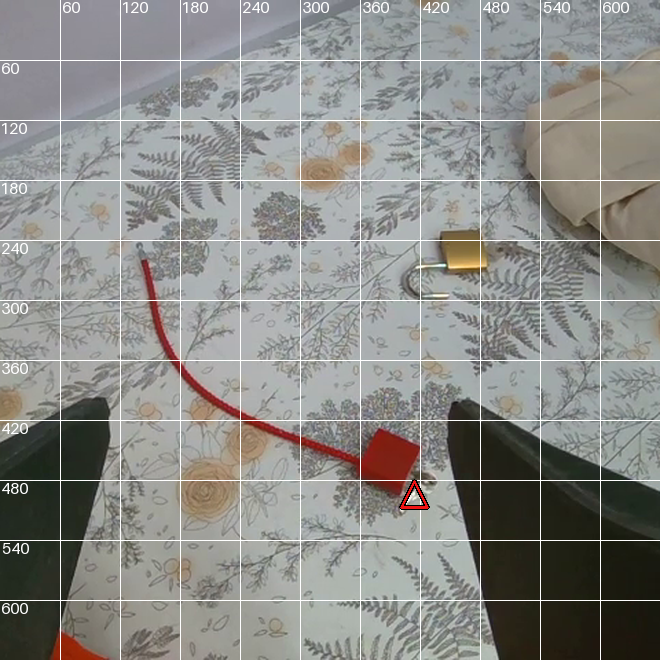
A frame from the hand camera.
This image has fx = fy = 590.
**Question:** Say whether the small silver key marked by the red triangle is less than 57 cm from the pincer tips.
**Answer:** Yes

